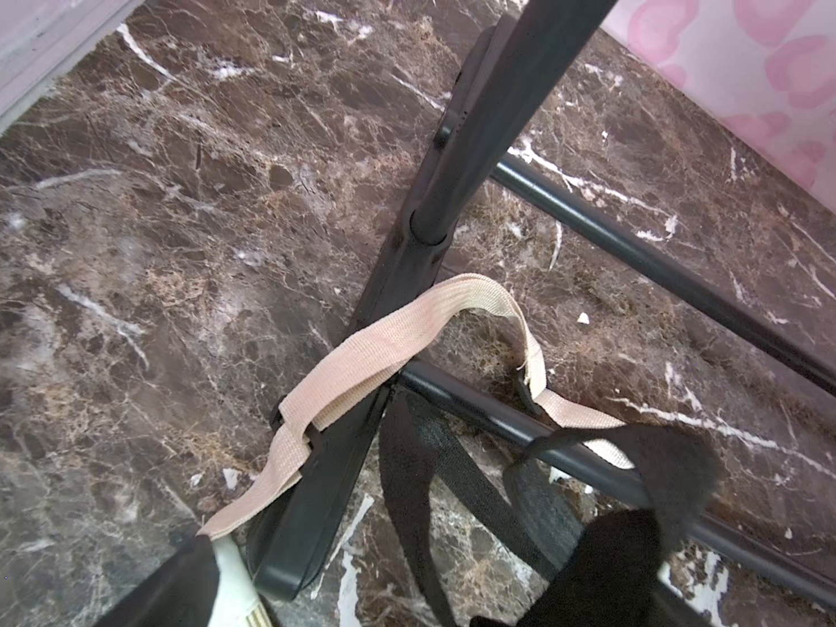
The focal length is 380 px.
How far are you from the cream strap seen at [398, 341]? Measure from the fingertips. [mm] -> 121
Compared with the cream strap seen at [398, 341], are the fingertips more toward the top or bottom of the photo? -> bottom
